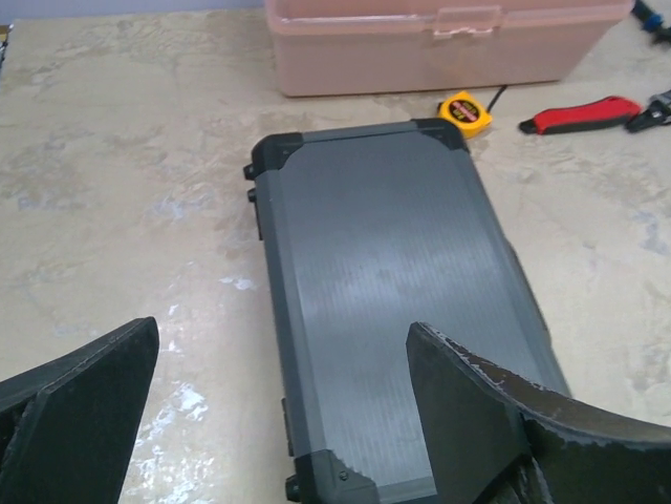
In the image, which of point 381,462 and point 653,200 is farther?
point 653,200

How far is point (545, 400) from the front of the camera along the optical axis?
86 mm

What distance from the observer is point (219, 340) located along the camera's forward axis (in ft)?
1.406

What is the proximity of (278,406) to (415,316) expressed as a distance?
0.154 m

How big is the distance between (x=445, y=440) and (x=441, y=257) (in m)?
0.283

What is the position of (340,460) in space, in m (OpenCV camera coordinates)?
(0.003, 0.139, 0.303)

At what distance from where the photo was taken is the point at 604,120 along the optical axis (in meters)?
0.600

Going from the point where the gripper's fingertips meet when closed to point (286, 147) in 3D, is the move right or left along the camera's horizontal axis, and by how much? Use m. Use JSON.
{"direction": "left", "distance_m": 0.028}

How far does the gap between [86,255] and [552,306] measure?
489 millimetres

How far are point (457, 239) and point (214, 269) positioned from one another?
0.792 feet

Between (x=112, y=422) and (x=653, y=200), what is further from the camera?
(x=653, y=200)

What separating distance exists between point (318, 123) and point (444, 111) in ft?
0.515

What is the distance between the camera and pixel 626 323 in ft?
1.593

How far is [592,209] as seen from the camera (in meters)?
0.551

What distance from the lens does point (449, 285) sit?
0.372 meters

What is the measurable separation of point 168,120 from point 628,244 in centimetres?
56.2

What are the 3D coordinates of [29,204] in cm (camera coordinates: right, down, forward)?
(-33.8, -5.3, 47.4)

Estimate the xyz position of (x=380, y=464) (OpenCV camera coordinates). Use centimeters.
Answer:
(2.9, 14.2, 30.4)

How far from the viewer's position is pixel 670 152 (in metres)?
0.607

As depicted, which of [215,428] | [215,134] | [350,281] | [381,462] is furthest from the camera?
[215,134]

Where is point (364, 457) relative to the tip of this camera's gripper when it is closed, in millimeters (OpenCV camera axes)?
(36, 113, 158)

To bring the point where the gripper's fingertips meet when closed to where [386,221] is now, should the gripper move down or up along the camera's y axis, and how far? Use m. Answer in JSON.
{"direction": "up", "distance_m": 0.052}

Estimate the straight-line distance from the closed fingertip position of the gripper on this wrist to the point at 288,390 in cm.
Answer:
19.4

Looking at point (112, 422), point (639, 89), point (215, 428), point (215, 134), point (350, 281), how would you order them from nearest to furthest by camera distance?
point (112, 422), point (350, 281), point (215, 428), point (215, 134), point (639, 89)

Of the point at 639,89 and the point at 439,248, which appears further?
the point at 639,89

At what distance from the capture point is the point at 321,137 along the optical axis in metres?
0.429

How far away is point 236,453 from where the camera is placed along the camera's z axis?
38.5 cm
